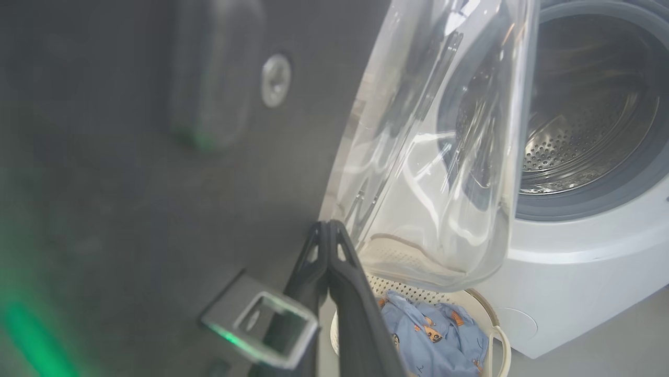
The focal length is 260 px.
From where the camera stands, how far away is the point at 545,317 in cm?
48.5

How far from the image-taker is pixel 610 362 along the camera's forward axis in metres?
0.454

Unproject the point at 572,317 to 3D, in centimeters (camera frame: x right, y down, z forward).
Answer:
(43.9, 24.4, 46.0)

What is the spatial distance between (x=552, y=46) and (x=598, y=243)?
0.309 meters

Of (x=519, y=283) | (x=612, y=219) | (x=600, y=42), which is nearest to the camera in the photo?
(x=600, y=42)

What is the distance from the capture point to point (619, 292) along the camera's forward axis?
398 mm

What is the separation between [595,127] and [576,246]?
192mm

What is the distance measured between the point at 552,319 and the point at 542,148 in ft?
1.099

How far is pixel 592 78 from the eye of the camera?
34.0 centimetres

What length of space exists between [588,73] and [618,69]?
0.105ft

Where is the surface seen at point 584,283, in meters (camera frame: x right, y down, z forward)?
(0.427, 0.167, 0.425)

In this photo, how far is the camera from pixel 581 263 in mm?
415

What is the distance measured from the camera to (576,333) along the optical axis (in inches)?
18.46

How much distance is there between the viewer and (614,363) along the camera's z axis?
1.481 feet

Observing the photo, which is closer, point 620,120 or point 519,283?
point 620,120

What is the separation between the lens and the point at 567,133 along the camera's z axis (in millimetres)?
381

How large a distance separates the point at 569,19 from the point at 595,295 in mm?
436

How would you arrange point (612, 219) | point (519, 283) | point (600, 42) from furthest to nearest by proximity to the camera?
point (519, 283) → point (612, 219) → point (600, 42)

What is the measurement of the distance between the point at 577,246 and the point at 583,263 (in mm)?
32

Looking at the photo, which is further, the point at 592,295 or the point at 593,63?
the point at 592,295

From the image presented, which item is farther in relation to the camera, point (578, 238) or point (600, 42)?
point (578, 238)

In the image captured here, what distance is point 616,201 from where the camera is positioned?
1.190ft

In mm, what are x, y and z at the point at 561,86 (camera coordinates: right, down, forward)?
(326, -140, 359)
